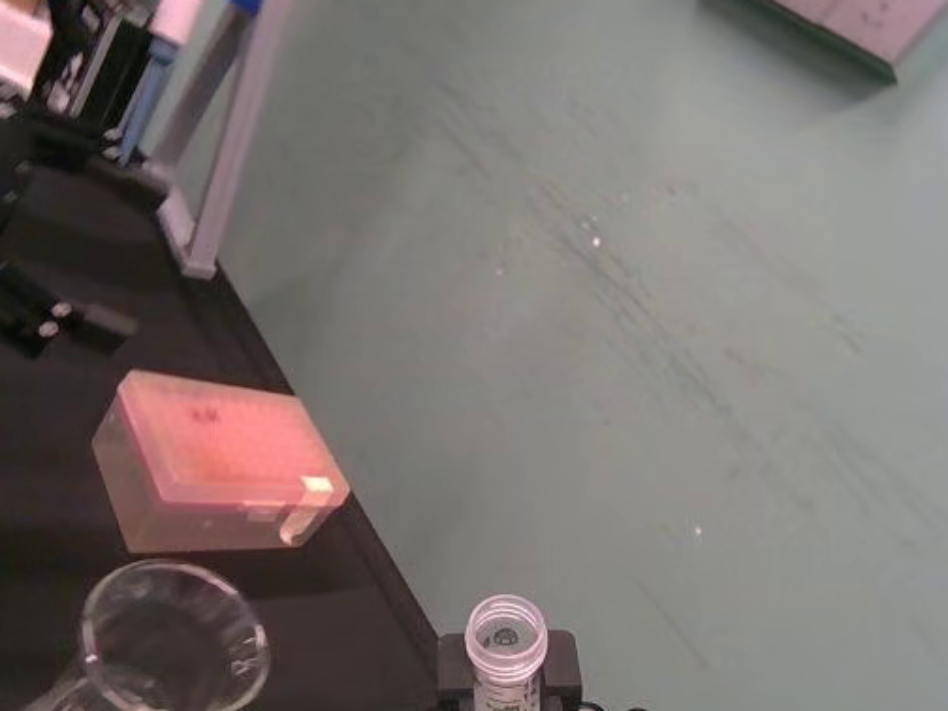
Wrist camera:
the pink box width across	0.127 m
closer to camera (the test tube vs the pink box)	the test tube
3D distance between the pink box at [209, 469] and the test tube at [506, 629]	0.268 m
